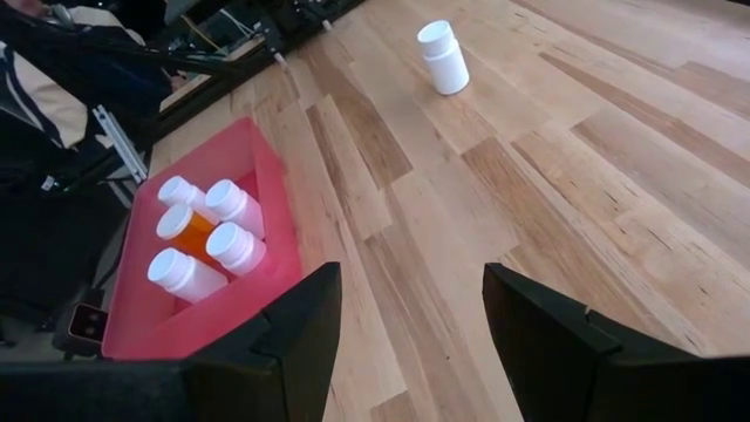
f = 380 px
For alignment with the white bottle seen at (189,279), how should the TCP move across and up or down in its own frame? Left by 20 cm, then down by 14 cm
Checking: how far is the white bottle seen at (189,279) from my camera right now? ~37 cm
